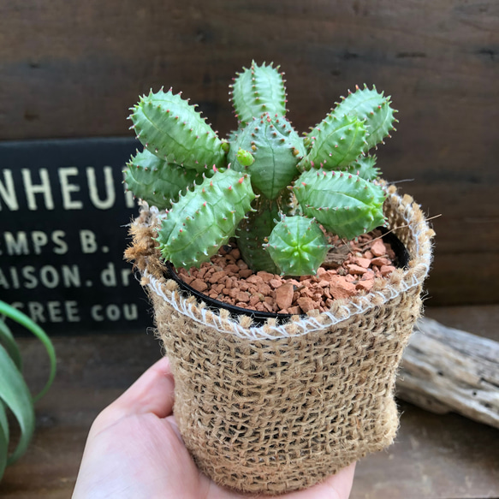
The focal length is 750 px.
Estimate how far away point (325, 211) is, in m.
0.23
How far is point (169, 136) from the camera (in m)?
0.24
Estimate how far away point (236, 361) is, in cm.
25.5
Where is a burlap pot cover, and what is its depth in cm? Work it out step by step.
Position in the image: (288, 371)
Edge pixels: (175, 412), (419, 312)
Size in pixels = √((419 - 175)² + (412 - 312)²) = 264 px
Real size ≈ 9.5 cm
Distance from the camera = focal length · real size / size in pixels = 750 · 9.5 / 264 = 27.0 cm
